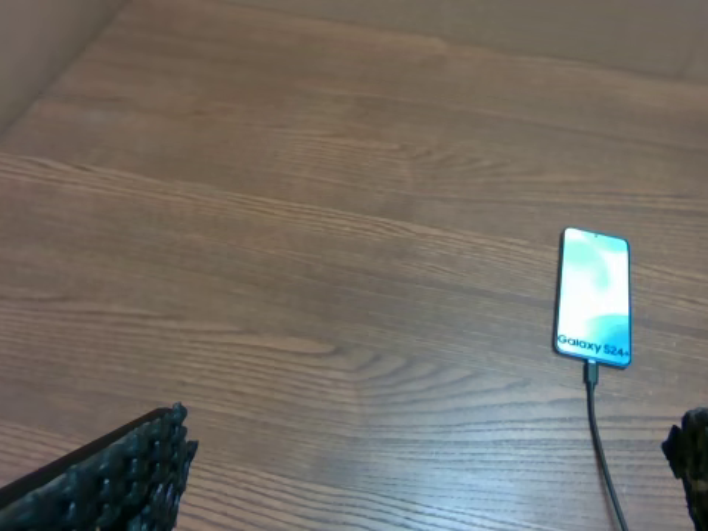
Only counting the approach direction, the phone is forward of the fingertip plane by three hundred forty-three millimetres.
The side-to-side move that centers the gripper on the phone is one hundred eighty millimetres right.
